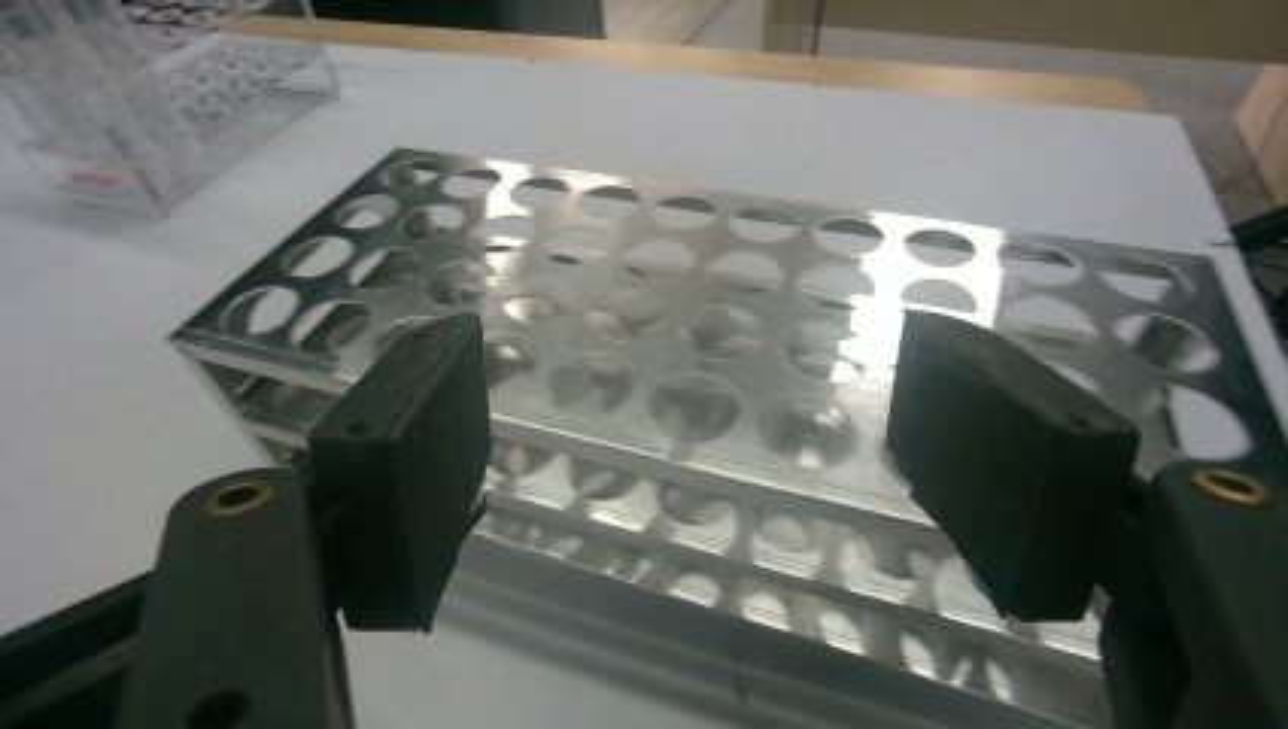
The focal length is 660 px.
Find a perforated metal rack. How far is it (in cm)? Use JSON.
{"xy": [691, 311], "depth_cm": 15.8}
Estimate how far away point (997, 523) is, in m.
0.08
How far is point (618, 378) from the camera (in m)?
0.14
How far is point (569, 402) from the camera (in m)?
0.14
